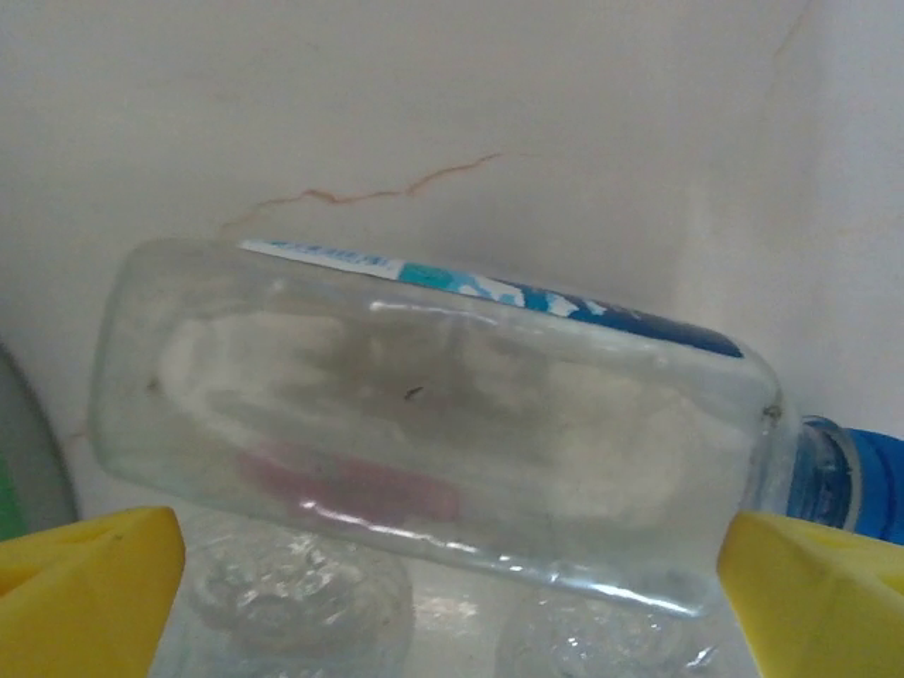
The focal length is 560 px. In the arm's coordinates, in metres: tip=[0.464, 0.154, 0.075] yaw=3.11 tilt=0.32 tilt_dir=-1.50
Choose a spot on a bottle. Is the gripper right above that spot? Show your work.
Bottle: pixel (274, 601)
Where the gripper would land: (463, 434)
Offset right in the picture ≈ -0.054 m
Offset up in the picture ≈ -0.052 m
Picture right, in the arm's axes = (cos(yaw), sin(yaw)) = (cos(3.11), sin(3.11)) = (-1.000, 0.032)
Picture up, in the arm's axes = (-sin(yaw), cos(yaw)) = (-0.032, -1.000)
Move = offset right × picture right + offset up × picture up = -0.054 × (-1.000, 0.032) + (-0.052) × (-0.032, -1.000) = (0.056, 0.050) m
Target = tip + move = (0.464, 0.154) + (0.056, 0.050) = (0.520, 0.204) m
Length of the move = √(0.056² + 0.050²) = 0.075 m
Lined up (within 0.02 m)? 0.075 ≥ 0.02, so no
